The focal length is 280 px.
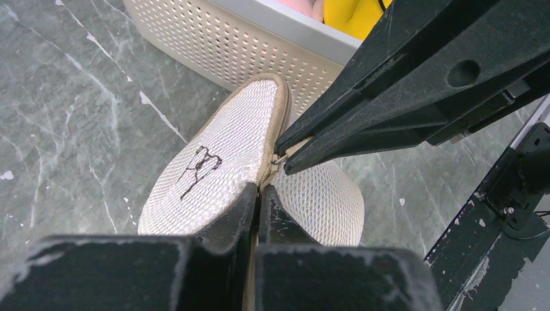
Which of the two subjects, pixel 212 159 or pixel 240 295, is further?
pixel 212 159

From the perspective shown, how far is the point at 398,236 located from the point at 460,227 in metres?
0.103

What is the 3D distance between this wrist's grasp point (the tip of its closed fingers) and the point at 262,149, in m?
0.023

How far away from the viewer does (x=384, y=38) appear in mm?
107

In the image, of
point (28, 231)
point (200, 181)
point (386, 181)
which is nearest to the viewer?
point (200, 181)

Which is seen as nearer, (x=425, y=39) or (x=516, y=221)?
(x=425, y=39)

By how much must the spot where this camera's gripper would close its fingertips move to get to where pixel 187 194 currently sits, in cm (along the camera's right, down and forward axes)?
(-4.9, 0.6, 3.0)

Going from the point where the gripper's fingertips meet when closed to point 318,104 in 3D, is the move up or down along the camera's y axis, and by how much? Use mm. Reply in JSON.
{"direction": "up", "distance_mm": 40}

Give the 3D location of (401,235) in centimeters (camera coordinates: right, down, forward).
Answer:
(17.7, 10.9, 38.7)

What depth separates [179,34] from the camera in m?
0.323

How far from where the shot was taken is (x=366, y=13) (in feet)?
1.150

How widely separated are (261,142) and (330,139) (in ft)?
0.169

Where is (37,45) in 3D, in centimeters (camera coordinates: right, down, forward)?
(-31.8, -15.1, 37.3)

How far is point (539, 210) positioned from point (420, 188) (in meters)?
0.205

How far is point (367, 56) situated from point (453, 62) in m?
0.030

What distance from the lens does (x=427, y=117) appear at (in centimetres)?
12.8

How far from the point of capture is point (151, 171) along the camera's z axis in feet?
1.161

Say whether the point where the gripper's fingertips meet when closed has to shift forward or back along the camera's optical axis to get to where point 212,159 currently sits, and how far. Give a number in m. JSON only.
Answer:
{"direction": "forward", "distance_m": 0.036}

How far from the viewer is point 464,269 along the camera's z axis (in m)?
0.389

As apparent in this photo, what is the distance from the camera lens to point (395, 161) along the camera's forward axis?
1.371 feet

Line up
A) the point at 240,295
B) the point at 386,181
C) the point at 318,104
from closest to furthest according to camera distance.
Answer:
1. the point at 240,295
2. the point at 318,104
3. the point at 386,181

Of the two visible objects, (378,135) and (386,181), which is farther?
(386,181)

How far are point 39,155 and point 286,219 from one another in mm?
378

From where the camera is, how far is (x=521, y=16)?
82 mm

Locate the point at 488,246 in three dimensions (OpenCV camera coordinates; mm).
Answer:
(312, 130, 404)

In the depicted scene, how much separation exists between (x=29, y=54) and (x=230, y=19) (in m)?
0.307

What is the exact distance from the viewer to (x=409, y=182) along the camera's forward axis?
1.352ft
